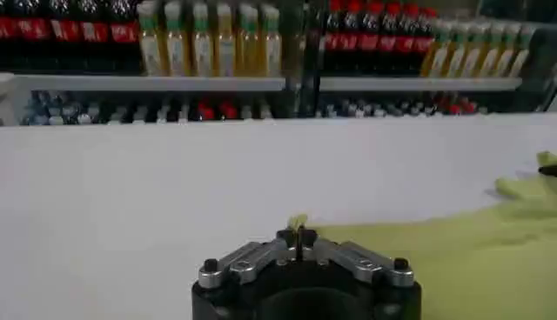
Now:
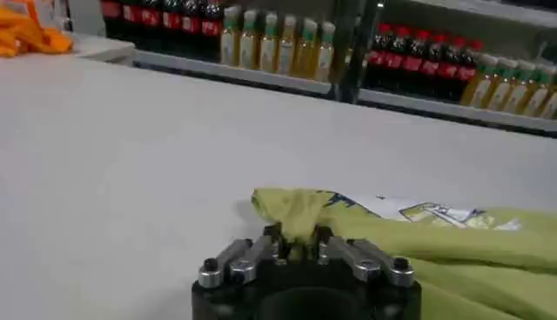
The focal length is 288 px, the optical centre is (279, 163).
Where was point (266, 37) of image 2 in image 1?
[199, 35]
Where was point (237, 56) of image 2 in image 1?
[166, 64]
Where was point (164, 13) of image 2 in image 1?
[53, 21]
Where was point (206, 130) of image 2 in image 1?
[156, 250]
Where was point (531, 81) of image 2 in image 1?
[483, 43]
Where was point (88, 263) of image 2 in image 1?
out of view
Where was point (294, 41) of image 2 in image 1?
[233, 34]
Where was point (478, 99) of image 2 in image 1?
[437, 69]
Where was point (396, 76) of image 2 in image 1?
[354, 58]
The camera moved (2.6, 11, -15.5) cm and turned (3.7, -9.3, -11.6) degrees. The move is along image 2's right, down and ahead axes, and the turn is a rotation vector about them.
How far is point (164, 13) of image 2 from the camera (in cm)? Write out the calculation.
In image 1: (53, 21)
Lens distortion: small
Corrected for the turn = (53, 21) rotated by (-3.7, 9.3, 11.6) degrees = (152, 23)
Disparity in x = 152 - 164 = -12 px
Pixels from centre = 152 - 279 = -127 px
Depth = (focal length × move right - pixels from centre × move ahead) / disparity = (288 × 2.6 - (-127) × (-15.5)) / (-12) = (748.8 - 1968.5) / (-12) = -1219.7 / (-12) = 101.6 cm
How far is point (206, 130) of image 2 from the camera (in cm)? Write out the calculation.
In image 1: (156, 250)
Lens distortion: small
Corrected for the turn = (156, 250) rotated by (-3.7, 9.3, 11.6) degrees = (190, 244)
Disparity in y = 244 - 130 = 114 px
Pixels from centre = 244 - 163 = 81 px
Depth = (focal length × move down - pixels from centre × move ahead) / disparity = (288 × 11 - 81 × (-15.5)) / 114 = (3168 - (-1255.5)) / 114 = 4423.5 / 114 = 38.8 cm
